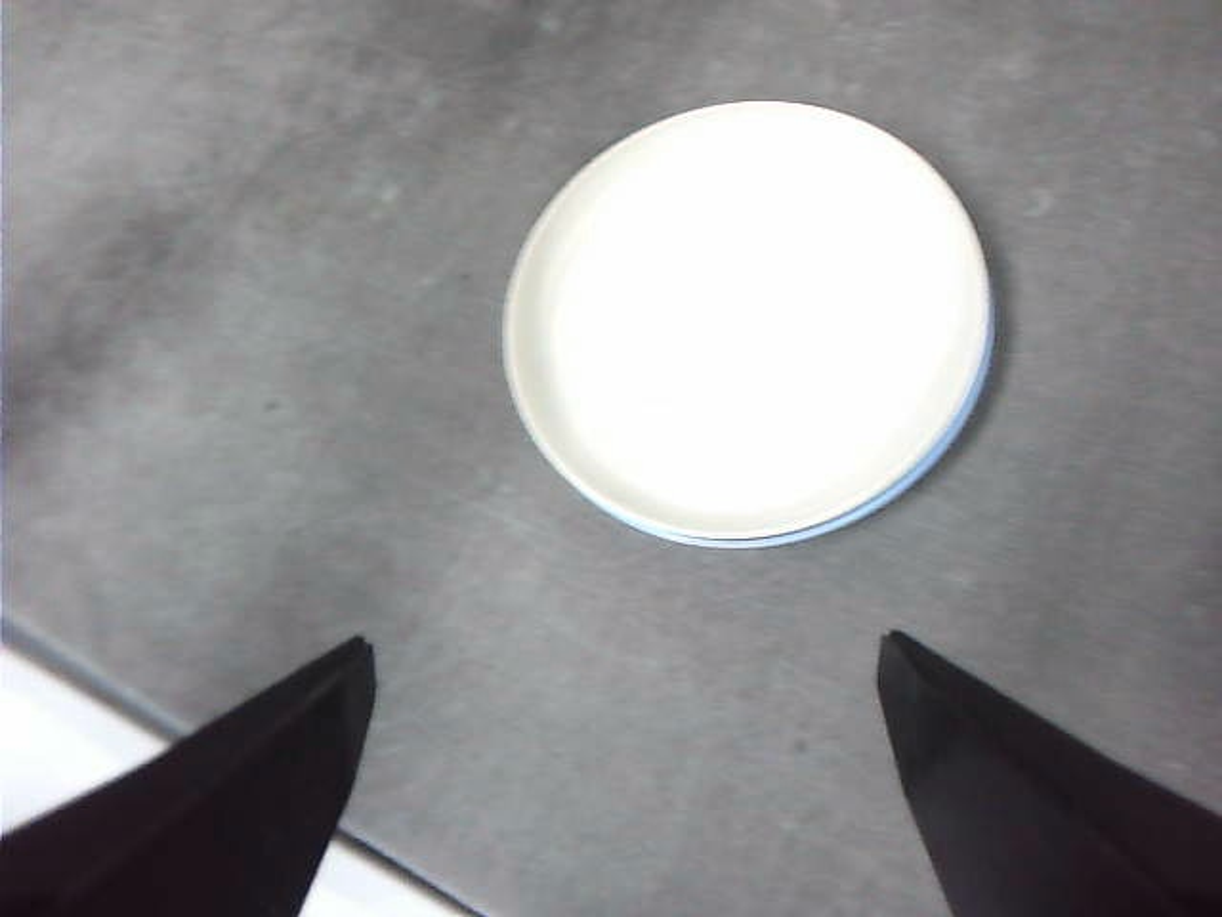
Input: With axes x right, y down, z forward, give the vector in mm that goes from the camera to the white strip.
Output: (-256, 145, 402)
